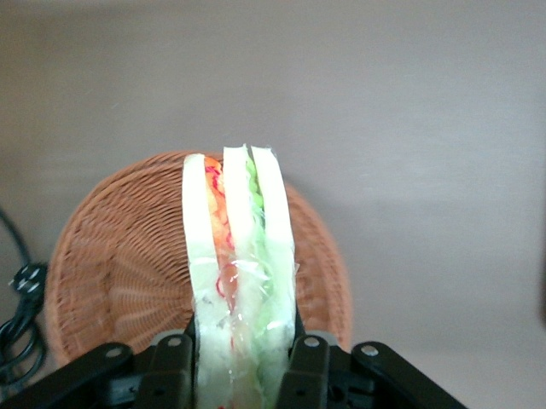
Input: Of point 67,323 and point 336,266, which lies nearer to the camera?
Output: point 336,266
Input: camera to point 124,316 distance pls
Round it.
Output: 36cm
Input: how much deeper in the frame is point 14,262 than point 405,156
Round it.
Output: 5cm
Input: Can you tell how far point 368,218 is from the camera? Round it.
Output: 34cm
